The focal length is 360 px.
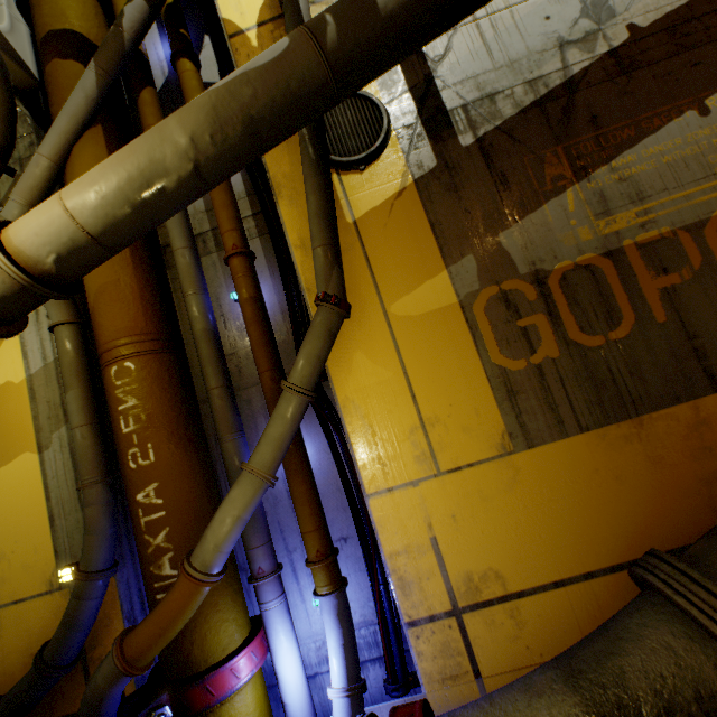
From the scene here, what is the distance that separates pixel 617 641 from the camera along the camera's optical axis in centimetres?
195

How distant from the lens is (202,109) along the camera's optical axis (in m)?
2.37

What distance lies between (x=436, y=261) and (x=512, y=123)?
5.00 feet

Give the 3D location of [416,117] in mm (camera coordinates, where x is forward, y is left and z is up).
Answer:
(3520, -566, 2370)

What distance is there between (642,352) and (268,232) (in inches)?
150

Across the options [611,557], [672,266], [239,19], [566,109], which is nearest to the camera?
[611,557]

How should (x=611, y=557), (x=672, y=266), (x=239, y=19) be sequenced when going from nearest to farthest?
(x=611, y=557) → (x=672, y=266) → (x=239, y=19)

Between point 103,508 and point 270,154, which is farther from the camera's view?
point 270,154

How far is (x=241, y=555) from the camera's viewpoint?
362 cm

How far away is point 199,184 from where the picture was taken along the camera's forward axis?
2.57 meters

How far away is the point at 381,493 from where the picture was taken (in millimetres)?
3102

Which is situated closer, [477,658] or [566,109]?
[477,658]

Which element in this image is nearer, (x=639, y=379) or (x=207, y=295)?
(x=639, y=379)

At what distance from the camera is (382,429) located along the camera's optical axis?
125 inches

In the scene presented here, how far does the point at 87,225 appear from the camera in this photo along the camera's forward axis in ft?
8.02

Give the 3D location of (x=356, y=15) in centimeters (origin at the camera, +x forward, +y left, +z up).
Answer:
(234, 1, 224)

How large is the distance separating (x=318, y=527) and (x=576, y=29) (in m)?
5.27

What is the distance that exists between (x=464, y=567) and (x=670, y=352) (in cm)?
247

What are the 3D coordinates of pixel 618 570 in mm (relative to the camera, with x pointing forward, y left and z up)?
(2820, -2049, -1670)

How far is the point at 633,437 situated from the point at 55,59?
6700 millimetres

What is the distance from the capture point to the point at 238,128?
7.95 feet

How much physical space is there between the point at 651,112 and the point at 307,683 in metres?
5.94

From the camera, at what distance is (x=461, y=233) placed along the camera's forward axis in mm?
3316
